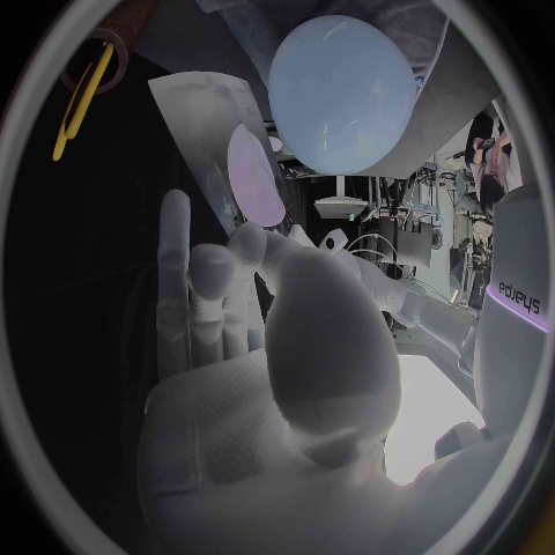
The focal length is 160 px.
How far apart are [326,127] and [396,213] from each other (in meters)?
0.821

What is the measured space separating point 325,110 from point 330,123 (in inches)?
0.46

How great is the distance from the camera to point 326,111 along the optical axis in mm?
112

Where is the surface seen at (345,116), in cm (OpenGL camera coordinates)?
(6.9, 12.3, -10.8)

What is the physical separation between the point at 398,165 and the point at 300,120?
0.568m

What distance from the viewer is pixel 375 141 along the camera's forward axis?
0.120 m

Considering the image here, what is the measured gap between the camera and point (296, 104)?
0.397 feet

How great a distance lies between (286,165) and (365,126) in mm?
527

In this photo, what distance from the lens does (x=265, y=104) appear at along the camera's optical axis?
0.274m

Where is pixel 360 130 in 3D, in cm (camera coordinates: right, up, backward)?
(8.7, 11.8, -11.4)

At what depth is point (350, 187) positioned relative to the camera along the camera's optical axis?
2.161 metres

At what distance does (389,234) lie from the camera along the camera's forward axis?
1151 mm

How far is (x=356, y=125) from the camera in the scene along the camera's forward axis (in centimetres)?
11.2

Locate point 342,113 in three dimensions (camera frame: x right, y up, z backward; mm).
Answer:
(66, 124, -108)

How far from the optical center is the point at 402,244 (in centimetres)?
102.3

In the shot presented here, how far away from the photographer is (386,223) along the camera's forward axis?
47.32 inches
